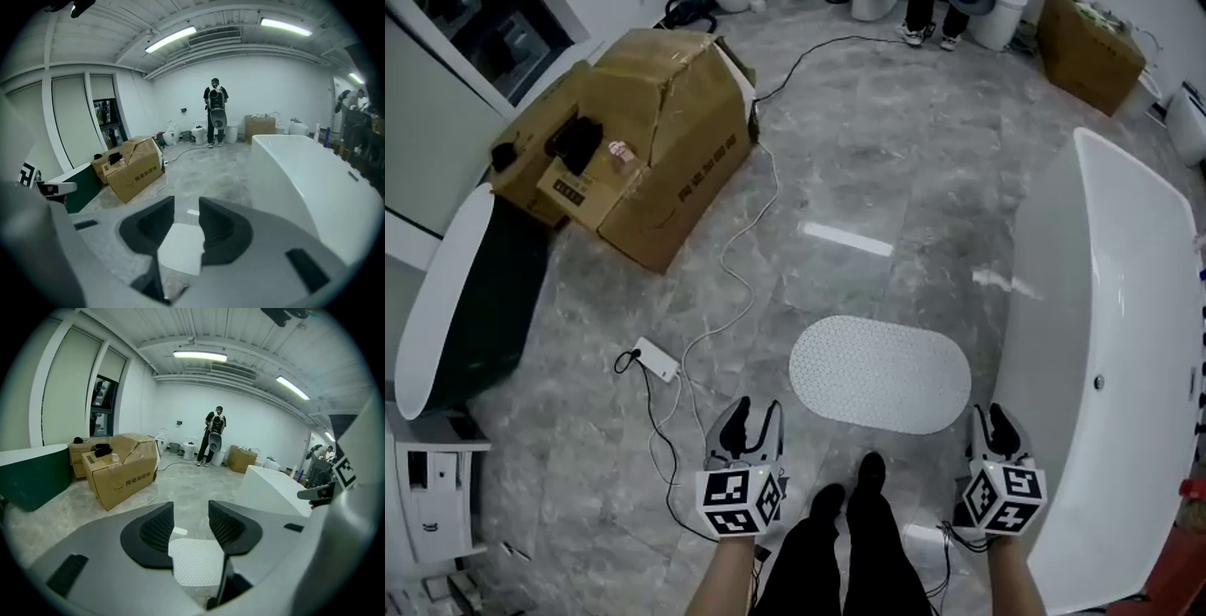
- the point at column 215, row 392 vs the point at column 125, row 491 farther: point at column 215, row 392
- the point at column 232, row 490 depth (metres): 1.5
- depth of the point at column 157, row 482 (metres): 1.3
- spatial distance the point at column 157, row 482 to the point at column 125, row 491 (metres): 0.5
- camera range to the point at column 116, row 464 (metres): 0.7
